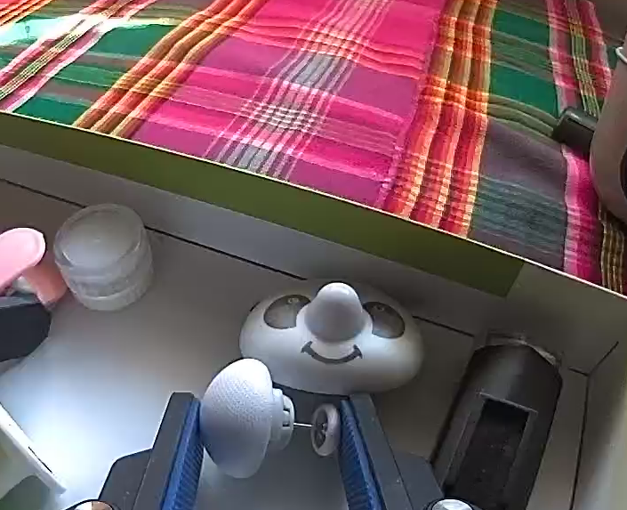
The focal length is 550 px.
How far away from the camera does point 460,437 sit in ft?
0.369

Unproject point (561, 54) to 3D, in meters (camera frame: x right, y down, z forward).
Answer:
(0.145, -0.115, 0.279)

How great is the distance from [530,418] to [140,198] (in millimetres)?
123

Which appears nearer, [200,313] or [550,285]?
[550,285]

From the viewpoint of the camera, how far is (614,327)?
0.417 feet

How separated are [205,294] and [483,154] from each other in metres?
0.123

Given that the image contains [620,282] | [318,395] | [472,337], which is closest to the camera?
[318,395]

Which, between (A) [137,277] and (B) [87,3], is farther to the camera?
(B) [87,3]

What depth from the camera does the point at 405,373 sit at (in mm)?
125

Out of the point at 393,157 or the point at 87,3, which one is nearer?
the point at 393,157

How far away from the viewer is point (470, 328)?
0.145 m

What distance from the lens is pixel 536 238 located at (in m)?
0.180

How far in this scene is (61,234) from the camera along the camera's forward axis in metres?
0.143

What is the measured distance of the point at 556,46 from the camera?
285 mm

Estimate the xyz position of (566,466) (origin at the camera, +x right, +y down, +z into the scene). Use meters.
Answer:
(0.068, 0.055, 0.126)

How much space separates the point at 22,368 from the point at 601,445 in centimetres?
15.5

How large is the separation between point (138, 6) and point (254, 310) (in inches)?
9.04

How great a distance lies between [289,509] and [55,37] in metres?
0.262

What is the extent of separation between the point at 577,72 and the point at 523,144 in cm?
9.7

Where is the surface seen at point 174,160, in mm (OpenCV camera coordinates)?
(-37, -26, 143)

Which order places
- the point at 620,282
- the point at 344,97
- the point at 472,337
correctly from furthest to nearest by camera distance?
the point at 344,97, the point at 620,282, the point at 472,337

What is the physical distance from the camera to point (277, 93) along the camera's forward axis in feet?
0.732

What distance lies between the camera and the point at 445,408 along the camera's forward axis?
0.445ft
